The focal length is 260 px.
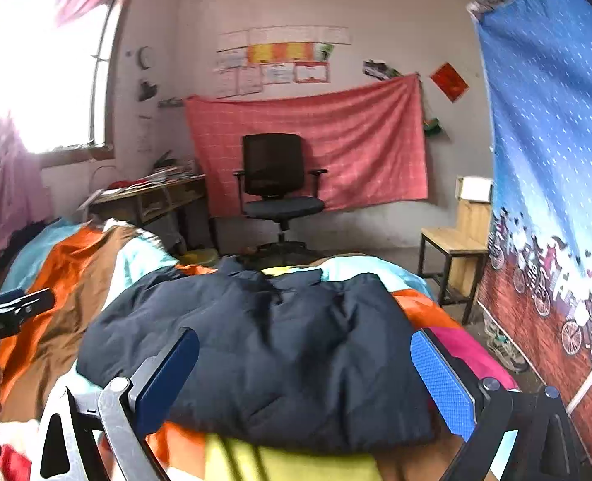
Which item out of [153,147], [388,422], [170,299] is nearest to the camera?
[388,422]

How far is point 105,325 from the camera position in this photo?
0.30 meters

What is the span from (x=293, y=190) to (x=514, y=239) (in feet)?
4.85

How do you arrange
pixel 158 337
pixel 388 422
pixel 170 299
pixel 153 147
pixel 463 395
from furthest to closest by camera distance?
pixel 153 147
pixel 170 299
pixel 158 337
pixel 388 422
pixel 463 395

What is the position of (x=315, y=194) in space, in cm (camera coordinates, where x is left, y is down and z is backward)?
(-13.5, -32.7, -178.1)

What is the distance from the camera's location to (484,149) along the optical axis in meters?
1.77

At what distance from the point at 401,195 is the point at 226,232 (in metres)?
1.51

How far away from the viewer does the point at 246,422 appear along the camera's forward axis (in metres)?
0.22

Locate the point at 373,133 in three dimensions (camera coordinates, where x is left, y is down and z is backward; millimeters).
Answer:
(-610, -862, -1841)

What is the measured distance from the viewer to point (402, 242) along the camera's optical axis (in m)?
2.06

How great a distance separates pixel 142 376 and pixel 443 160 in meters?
2.34

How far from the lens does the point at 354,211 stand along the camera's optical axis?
2024mm

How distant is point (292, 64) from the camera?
171.7cm

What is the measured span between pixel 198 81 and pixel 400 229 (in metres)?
2.14

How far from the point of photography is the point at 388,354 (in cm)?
25.9

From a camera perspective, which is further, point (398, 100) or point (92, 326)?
point (398, 100)

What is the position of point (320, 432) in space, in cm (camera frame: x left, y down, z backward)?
(-2.3, 19.8, -20.7)

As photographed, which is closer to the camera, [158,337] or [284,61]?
[158,337]

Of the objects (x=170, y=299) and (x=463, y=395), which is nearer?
(x=463, y=395)

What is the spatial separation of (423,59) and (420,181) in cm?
117.7

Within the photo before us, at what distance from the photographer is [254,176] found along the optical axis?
1754 mm

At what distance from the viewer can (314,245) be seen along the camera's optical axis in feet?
6.95

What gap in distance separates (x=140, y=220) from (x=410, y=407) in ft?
3.88
